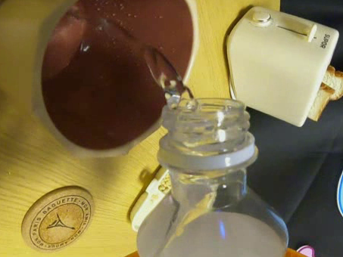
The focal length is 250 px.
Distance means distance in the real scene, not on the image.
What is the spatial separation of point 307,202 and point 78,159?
1.825 feet

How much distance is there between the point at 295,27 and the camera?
1.006 ft

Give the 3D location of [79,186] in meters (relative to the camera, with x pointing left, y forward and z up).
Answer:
(0.099, 0.244, -0.067)

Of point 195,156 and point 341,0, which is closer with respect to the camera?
point 195,156

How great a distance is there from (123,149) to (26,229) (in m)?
0.18

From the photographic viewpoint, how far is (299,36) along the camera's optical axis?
0.30 metres

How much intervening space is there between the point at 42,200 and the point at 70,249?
4.12 inches

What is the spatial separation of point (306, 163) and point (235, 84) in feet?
1.10

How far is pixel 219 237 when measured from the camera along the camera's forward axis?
77 mm

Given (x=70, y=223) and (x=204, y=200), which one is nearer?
(x=204, y=200)

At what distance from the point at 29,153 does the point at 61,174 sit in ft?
0.16

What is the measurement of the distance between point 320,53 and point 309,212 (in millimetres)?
463

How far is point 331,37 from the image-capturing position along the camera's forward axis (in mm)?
287

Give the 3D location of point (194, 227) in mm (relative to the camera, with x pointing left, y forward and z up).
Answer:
(-7, 80, -39)

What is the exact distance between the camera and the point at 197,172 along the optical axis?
0.255ft

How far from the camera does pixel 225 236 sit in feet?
0.25

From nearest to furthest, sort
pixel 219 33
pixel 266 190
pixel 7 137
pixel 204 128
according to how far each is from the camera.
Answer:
pixel 204 128
pixel 7 137
pixel 219 33
pixel 266 190

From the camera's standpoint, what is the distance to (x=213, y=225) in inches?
3.12

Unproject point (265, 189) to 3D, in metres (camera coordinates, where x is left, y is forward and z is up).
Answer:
(-0.237, 0.584, -0.180)

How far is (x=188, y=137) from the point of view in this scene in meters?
0.08

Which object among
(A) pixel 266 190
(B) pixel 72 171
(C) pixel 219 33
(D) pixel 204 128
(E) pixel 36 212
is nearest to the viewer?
(D) pixel 204 128

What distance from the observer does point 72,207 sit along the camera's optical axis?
23.9cm

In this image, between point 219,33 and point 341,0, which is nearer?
point 219,33
